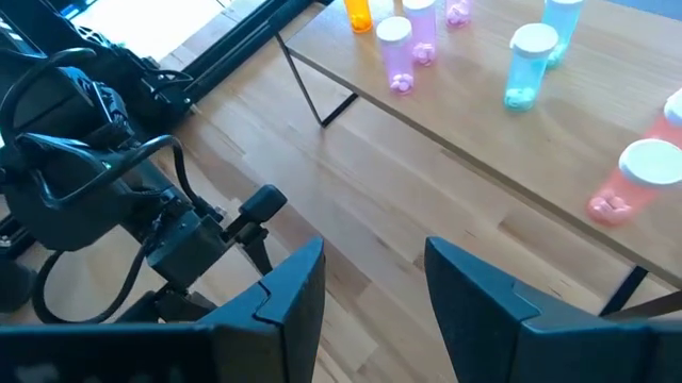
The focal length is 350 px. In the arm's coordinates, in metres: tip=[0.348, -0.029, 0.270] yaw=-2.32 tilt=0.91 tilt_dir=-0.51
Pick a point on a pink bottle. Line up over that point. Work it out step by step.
Pink bottle: at (647, 173)
Spot straight below the gripper: (439, 344)
Offset right in the picture ≈ 0.120 m
Offset up in the picture ≈ 0.054 m
Picture right, in the arm's axes = (cos(yaw), sin(yaw)) = (cos(-2.32), sin(-2.32)) = (-0.681, -0.732)
Picture up, in the arm's axes = (-sin(yaw), cos(yaw)) = (0.732, -0.681)
Move = offset right * picture right + offset up * picture up = 0.120 * (-0.681, -0.732) + 0.054 * (0.732, -0.681) = (-0.042, -0.125) m
Target = tip + move = (0.348, -0.029) + (-0.042, -0.125) = (0.306, -0.154) m
Distance to move = sqrt((-0.042)^2 + (-0.125)^2) = 0.132 m
Lined up already (within 0.02 m)? 0.132 >= 0.02, so no
